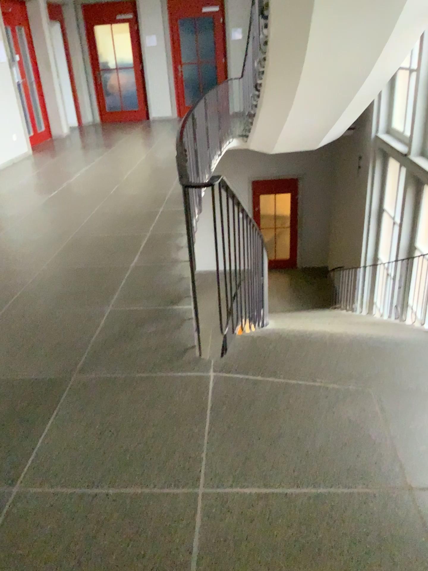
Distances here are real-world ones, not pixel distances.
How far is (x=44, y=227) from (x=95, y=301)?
1.71m

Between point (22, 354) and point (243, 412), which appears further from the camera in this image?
point (22, 354)

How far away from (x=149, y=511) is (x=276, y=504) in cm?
44

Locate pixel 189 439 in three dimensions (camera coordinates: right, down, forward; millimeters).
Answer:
(-96, 651, 1934)

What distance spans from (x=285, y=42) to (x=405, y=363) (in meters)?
3.80

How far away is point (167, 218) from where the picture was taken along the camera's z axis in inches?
178

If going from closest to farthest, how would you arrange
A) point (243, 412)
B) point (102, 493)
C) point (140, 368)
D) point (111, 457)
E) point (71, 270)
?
1. point (102, 493)
2. point (111, 457)
3. point (243, 412)
4. point (140, 368)
5. point (71, 270)

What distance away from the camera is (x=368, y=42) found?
453 centimetres

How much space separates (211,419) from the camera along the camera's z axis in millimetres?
2029

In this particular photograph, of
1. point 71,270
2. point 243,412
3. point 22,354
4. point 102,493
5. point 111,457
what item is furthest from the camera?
point 71,270

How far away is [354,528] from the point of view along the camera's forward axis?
5.01ft

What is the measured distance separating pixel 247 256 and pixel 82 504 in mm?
1912

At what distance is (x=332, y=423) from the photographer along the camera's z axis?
1958mm

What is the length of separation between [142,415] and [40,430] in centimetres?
43

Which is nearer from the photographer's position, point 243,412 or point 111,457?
point 111,457

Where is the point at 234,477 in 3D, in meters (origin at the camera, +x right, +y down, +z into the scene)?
(0.08, 0.73, 1.74)

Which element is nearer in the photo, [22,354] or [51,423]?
[51,423]

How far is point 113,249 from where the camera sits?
12.8ft

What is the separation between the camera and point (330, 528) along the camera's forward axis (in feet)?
5.03

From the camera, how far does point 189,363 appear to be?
241 centimetres

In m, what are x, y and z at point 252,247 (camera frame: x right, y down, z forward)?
(0.26, -0.21, 3.22)

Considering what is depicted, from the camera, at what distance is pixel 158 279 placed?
11.0 ft

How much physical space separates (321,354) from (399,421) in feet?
1.86
